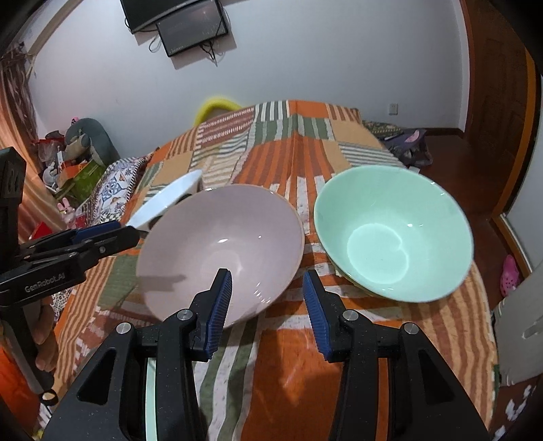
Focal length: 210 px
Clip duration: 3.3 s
Q1. What's the z-distance of the mint green bowl near (393, 237) from the camera (m)? Digits only.
A1. 0.181

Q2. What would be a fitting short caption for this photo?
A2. Two pastel bowls sit on a striped tablecloth in front of a black robotic gripper.

Q3. Find out if the spot at (352, 373) is farther than 0.02 metres from the camera
(yes/no)
A3. Yes.

Q4. Estimate the true distance between the spot at (352, 373) and the pink bowl near (217, 244). Measure in m. Digits only.
A4. 0.204

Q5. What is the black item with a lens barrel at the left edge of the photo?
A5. It appears to be a camera.

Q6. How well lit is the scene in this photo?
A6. The scene is evenly and fairly brightly lit, so the things on the table are easy to see.

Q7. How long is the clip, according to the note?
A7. 3.3 seconds

